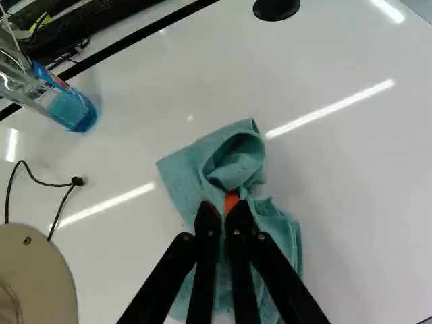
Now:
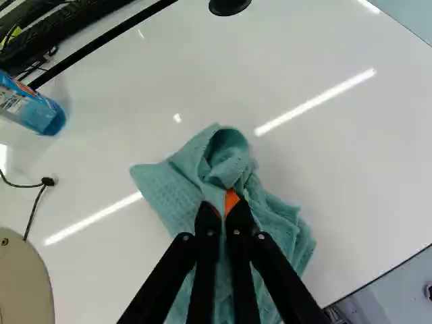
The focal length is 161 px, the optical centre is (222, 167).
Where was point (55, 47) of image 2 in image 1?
[87, 39]
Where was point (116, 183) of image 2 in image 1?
[148, 190]
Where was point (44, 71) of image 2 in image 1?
[74, 63]
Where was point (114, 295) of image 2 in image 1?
hidden
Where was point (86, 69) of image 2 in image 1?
[119, 65]
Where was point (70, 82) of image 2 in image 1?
[102, 76]
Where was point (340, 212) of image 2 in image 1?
[395, 247]
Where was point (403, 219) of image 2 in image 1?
out of view
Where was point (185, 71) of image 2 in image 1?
[226, 76]
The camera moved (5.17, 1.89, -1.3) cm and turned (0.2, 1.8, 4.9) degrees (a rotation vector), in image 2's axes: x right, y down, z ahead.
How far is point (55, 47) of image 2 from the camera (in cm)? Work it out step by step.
In image 1: (87, 39)
Lens distortion: too large to triangulate
Depth by eye ≈ 38.4 cm
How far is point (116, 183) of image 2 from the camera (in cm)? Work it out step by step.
In image 1: (148, 190)
Lens distortion: small
With the camera's turn undone = (148, 190) rotated by (-0.2, -1.8, -4.9) degrees = (144, 197)
Parallax in x = 144 - 116 = 28 px
Pixels from centre = 144 - 222 = -78 px
Depth = (focal length · move right - pixels from centre · move ahead) / parallax = (161 · 5.17 - (-78) · (-1.3)) / 28 = (832.37 - 101.4) / 28 = 730.97 / 28 = 26.1 cm
